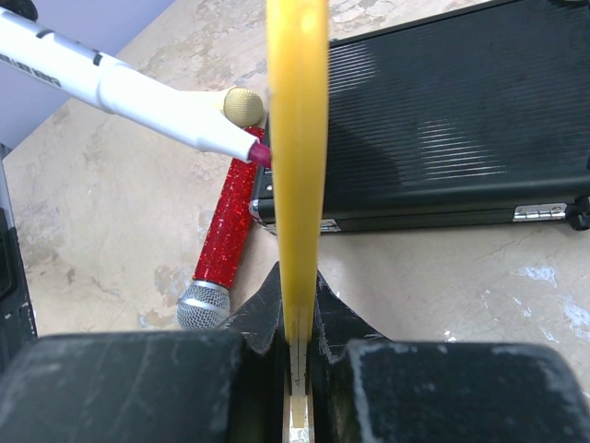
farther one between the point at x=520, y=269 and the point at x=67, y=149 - The point at x=67, y=149
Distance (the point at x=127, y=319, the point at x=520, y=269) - 0.401 m
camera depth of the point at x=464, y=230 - 0.306 m
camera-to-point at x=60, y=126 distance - 0.672 m
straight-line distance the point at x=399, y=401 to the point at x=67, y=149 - 0.743 m
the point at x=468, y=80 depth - 0.295 m
